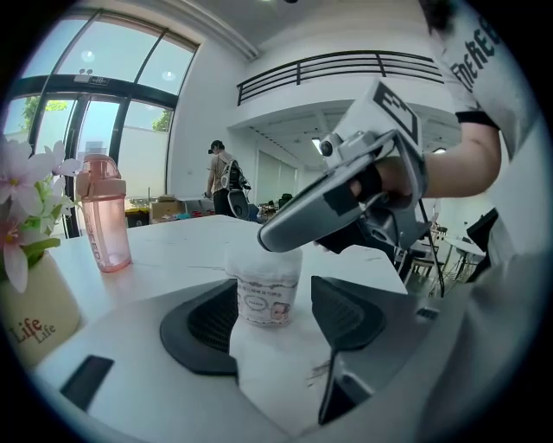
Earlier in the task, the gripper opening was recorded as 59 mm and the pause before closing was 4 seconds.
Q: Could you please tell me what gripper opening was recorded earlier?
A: 59 mm
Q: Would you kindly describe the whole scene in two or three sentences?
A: A white table stands in a bright room with tall windows and a balcony with a dark railing. On the table are a pink translucent bottle, a pot of pale pink flowers and a small white-topped container between the jaws of the gripper. A person on the right holds a grey and white handheld device, and another person stands in the background.
Q: What's the as-the-crow-flies distance from the person located at [224, 177] to the point at [262, 174]? No need to be exact.
A: 2.6 m.
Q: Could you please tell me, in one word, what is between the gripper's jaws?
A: Container
Q: Camera-to-cotton swab container located at [268, 291] range? No need to be exact.
A: 0.1 m.
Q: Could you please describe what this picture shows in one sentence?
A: A wide-angle wrist-camera view shows a gripper's dark-padded jaws on either side of a small printed container on a white table, with a pink bottle, a flower pot and people nearby.
